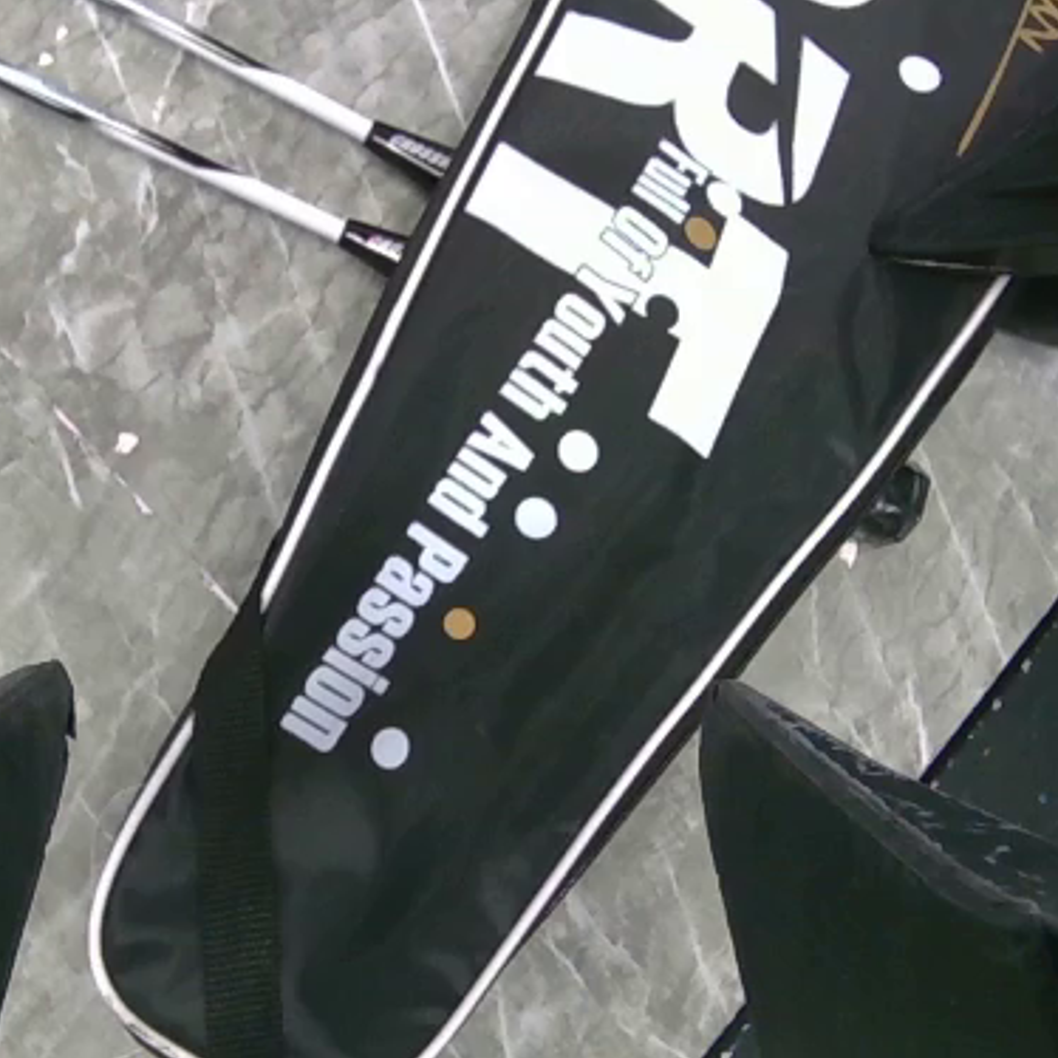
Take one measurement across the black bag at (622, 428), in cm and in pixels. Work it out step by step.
Actual size ≈ 15.6 cm
Edges: (387, 288), (830, 552)
Size in the image = √((830 - 387)² + (552 - 288)²) = 516 px
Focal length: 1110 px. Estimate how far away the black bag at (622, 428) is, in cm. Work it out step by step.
Depth = focal length · actual size / size in the image = 1110 · 15.6 / 516 = 33.6 cm
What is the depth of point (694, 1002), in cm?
34.1
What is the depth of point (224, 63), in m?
0.346
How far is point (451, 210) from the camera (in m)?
0.324
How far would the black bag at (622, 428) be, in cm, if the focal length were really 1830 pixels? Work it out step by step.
Depth = focal length · actual size / size in the image = 1830 · 15.6 / 516 = 55.3 cm
